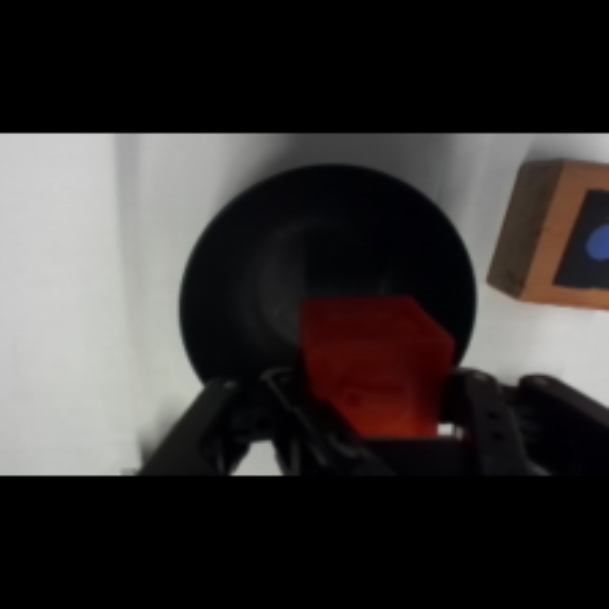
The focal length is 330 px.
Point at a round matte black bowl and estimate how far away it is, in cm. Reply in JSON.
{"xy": [322, 232], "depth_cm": 23.3}
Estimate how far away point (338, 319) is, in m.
0.135
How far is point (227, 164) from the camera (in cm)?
22.2
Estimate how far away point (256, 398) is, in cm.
11.4
